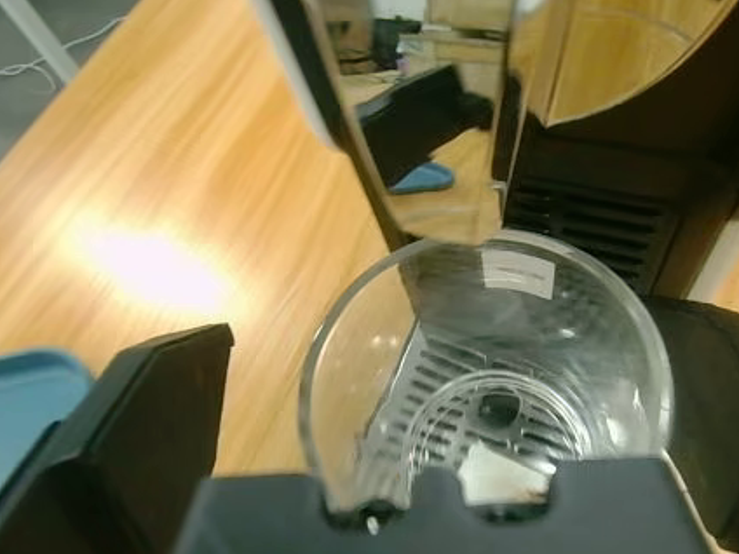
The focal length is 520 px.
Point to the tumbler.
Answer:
(485, 370)

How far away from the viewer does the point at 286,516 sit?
49 millimetres

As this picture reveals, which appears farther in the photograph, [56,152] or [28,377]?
[56,152]

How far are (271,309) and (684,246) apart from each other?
0.193m

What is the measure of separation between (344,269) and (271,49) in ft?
0.610

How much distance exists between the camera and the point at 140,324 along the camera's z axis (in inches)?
10.82

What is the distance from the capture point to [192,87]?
372mm

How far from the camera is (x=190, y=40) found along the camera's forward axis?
0.402m

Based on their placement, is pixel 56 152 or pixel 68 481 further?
pixel 56 152

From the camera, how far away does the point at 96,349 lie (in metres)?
0.273

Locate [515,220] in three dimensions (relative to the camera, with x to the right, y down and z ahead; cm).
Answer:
(3.3, -1.3, 11.7)

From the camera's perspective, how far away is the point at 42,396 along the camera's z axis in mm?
261

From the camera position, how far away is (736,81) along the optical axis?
74 millimetres

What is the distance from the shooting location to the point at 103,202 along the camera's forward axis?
333 mm

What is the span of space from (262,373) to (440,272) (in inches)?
5.54

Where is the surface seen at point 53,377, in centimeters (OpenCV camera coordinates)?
(-15.2, 4.9, 26.5)

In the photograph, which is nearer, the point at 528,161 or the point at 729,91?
the point at 729,91

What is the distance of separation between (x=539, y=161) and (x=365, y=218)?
0.178 m
